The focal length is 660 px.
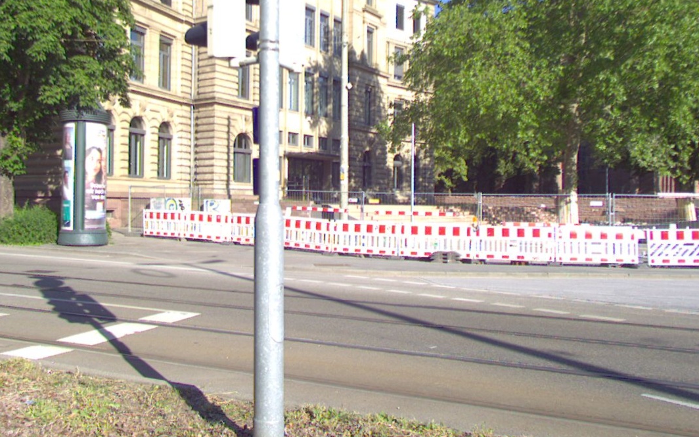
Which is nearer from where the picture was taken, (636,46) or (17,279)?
(17,279)

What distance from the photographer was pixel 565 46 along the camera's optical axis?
34234 mm

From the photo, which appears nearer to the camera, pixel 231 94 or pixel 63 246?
pixel 63 246

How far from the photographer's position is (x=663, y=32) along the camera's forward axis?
85.9 ft

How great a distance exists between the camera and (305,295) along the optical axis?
35.5 ft

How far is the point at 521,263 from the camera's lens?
795 inches

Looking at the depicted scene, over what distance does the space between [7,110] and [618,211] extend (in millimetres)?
56606

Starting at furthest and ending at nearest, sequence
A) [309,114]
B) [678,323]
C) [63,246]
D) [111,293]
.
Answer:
[309,114] > [63,246] > [111,293] > [678,323]

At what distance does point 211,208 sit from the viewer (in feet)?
91.9

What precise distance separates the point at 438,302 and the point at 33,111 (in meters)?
15.9

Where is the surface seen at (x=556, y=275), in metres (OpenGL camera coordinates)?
(4.71, -1.27, -16.05)

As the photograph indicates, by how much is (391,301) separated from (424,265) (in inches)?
317

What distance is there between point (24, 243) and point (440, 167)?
5430 centimetres

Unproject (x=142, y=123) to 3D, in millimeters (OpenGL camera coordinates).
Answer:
(-10615, 4701, -32349)

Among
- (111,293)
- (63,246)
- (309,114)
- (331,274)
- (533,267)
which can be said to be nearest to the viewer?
(111,293)

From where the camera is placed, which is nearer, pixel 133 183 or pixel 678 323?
pixel 678 323

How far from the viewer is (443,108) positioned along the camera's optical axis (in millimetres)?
34592

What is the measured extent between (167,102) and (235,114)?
4.28 metres

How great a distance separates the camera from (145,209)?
2980 centimetres

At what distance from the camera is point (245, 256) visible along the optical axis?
63.7ft

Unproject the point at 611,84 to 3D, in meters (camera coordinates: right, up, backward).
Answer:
(10.22, 5.19, -27.38)

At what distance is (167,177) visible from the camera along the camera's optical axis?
34904 millimetres

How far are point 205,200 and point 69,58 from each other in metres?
9.80
